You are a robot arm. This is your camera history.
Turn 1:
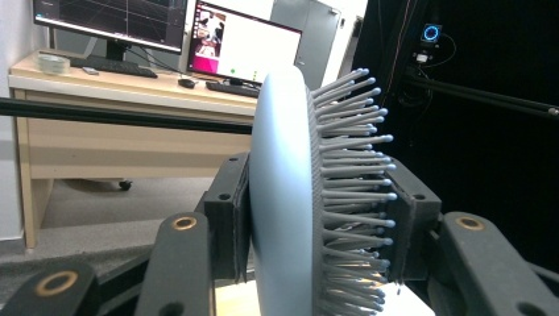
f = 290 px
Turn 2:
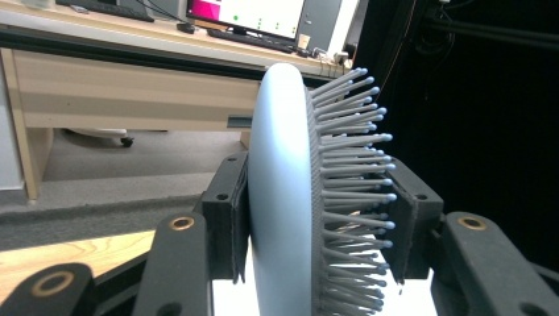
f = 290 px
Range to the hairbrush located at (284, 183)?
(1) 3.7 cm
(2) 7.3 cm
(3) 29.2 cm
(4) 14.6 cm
(2)
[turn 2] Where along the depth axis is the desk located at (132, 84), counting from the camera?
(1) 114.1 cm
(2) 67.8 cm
(1)
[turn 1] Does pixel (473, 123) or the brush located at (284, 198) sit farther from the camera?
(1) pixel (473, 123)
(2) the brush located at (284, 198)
(1)
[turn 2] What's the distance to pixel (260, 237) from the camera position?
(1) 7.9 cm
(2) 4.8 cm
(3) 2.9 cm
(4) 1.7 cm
(1)
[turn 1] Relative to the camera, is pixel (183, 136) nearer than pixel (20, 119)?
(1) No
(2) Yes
(1)
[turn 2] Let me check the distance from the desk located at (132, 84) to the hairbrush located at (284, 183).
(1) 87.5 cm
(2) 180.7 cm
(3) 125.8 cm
(3)
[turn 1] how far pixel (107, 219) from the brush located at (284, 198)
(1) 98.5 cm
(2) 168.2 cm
(2)
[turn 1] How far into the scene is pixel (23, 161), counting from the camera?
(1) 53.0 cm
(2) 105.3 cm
(2)
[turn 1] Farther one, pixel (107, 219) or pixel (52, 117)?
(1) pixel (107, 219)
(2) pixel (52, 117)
(1)
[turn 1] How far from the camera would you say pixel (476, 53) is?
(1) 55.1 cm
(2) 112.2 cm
(2)
